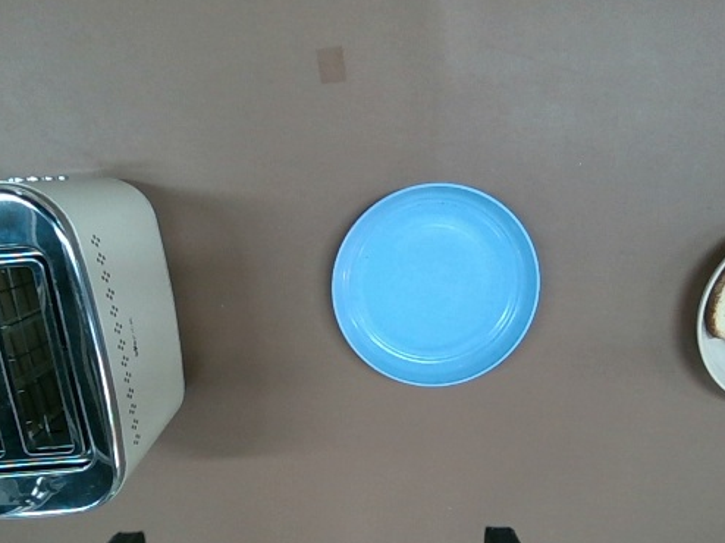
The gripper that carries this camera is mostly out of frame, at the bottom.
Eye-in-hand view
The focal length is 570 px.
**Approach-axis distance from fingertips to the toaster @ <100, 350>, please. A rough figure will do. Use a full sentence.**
Depth-wise, along the approach, the toaster @ <100, 350> lies in front of the fingers by 9in.

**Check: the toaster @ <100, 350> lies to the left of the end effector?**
yep

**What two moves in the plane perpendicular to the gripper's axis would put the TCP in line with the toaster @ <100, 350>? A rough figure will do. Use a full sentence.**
Aligning the claw with the toaster @ <100, 350> in the gripper's frame takes 7in left and 1in up.

